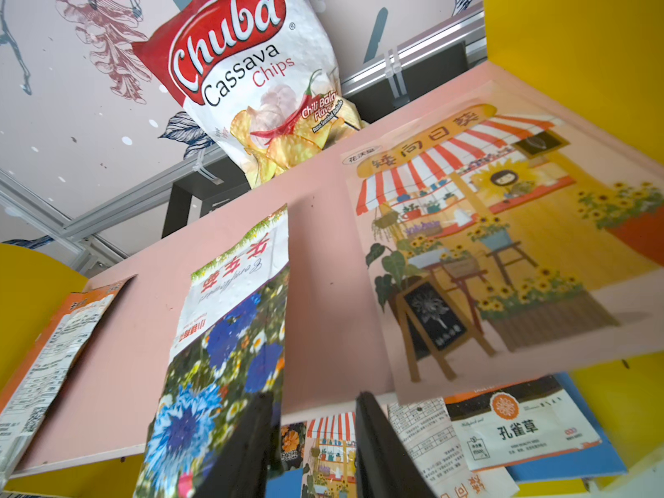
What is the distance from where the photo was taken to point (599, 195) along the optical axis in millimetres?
119

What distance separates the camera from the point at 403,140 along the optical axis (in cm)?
20.1

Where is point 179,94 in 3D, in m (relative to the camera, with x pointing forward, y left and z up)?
(0.285, 0.164, 0.154)

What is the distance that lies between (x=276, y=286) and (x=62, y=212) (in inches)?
27.81

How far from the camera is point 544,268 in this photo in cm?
11.1

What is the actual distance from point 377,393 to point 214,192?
1.325 ft

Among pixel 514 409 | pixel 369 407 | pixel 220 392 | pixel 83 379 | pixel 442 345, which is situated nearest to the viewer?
pixel 369 407

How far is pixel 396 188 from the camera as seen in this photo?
0.567 feet

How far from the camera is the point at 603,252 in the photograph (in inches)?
4.20

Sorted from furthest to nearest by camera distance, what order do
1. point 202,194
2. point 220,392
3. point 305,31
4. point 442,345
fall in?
point 202,194
point 305,31
point 220,392
point 442,345

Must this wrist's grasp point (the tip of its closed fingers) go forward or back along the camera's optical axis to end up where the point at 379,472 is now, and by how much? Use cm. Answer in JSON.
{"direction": "back", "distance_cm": 3.1}

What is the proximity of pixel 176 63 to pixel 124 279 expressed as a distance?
0.22 m

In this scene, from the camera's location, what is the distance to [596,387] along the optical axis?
255mm

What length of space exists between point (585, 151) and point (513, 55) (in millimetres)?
90

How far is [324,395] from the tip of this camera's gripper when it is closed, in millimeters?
27

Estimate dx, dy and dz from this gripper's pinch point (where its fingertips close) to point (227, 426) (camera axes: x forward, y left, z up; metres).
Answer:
(0.024, 0.039, -0.023)

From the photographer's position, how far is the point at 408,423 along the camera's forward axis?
33.0 centimetres

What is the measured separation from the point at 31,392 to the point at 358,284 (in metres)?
0.31

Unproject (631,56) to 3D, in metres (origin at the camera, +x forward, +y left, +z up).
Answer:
(0.114, -0.112, 0.068)

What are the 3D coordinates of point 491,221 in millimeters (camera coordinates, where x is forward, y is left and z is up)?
(132, -71, 11)

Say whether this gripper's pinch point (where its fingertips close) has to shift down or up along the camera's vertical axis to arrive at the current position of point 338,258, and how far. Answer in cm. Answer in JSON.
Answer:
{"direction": "up", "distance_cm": 4.5}

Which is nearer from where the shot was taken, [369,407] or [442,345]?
[369,407]

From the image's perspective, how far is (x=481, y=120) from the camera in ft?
0.58

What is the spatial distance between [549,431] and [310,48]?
40.2 centimetres

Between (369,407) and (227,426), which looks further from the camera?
(227,426)

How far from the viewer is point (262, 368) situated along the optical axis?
125mm

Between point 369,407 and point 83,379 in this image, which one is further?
point 83,379
